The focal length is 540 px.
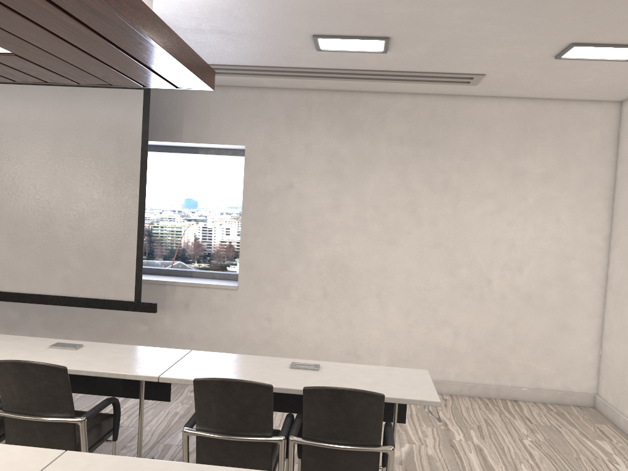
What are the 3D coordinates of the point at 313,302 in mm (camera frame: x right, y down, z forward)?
(-9, 668, 5479)

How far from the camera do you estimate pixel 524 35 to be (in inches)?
137

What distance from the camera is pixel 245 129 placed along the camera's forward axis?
547 centimetres

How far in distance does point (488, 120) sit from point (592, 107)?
3.18ft

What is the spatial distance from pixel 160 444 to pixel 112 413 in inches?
29.3

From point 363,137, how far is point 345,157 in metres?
0.27

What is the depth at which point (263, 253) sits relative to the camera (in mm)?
5504

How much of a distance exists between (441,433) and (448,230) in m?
1.92

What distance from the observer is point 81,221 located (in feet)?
16.4

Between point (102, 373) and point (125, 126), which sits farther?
point (125, 126)

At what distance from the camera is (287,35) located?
3.77 metres

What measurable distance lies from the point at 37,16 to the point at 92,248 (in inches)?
120

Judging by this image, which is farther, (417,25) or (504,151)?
(504,151)

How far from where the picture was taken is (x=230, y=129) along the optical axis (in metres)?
5.48

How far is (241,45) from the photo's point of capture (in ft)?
13.3

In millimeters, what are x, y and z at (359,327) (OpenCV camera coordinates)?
(451, 915, 5444)

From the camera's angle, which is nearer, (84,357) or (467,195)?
(84,357)

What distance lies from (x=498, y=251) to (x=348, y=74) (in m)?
2.24

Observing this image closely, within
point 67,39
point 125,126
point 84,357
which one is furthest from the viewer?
point 125,126

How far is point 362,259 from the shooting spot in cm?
541

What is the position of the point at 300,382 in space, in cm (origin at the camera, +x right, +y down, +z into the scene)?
(-8, 81, 300)

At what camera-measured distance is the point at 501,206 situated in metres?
5.27

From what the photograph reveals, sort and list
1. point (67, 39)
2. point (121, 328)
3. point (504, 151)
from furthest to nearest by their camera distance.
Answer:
1. point (121, 328)
2. point (504, 151)
3. point (67, 39)
